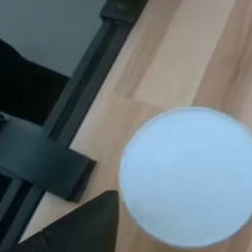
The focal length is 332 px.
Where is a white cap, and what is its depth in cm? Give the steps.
Pixel: (191, 176)
Opposite edges: (192, 107), (192, 248)
Size in pixels = 248 - 107 = 141 px
Physical size ~ 4.7 cm
Distance = focal length * physical size / size in pixels = 332 * 4.7 / 141 = 11.1 cm
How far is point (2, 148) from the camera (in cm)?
18.5
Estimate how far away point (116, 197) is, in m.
0.104
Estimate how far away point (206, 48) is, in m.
0.200
